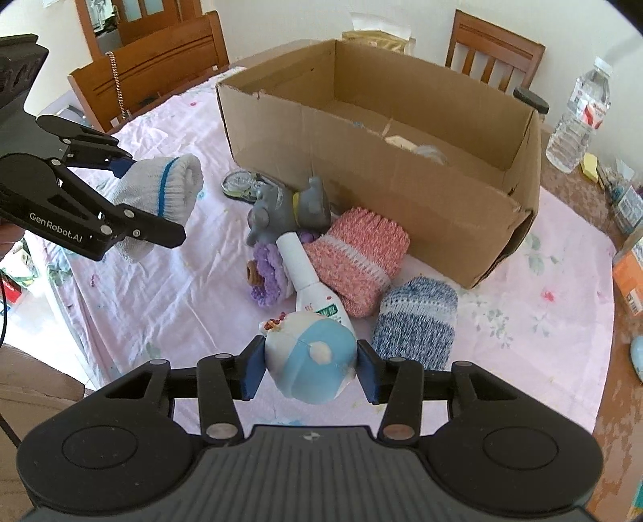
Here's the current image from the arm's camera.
Question: distance from camera to the surface at x=294, y=248? [meters] Roughly is fine. Answer in a sentence.
Answer: The depth is 0.20 m.

Question: Please report the distance between the lens and the surface at x=430, y=411. [meters] Roughly is fine. Tell me briefly.
Answer: 0.18 m, roughly.

Question: What's the z-distance of the surface at x=485, y=297 from the camera? [meters] Roughly is fine. Answer in a sentence.
Answer: Its depth is about 0.23 m.

